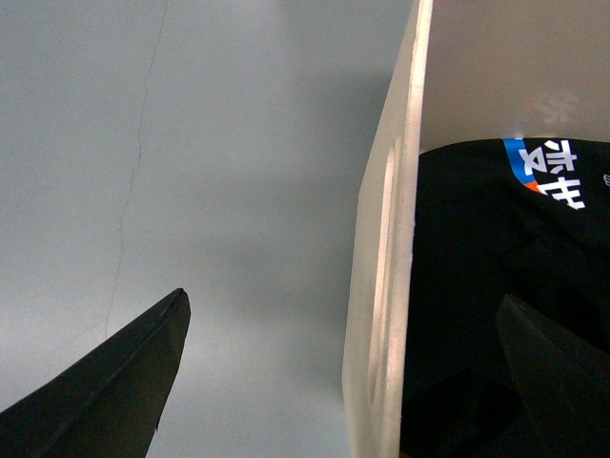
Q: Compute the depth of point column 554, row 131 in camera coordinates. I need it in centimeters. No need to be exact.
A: 28 centimetres
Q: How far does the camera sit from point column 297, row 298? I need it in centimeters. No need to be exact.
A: 30 centimetres
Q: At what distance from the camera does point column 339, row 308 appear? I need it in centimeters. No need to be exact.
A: 30 centimetres
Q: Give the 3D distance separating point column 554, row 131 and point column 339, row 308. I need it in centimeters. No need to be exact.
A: 21 centimetres
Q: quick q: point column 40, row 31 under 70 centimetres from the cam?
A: yes
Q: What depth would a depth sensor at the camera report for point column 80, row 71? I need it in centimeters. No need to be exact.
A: 34 centimetres
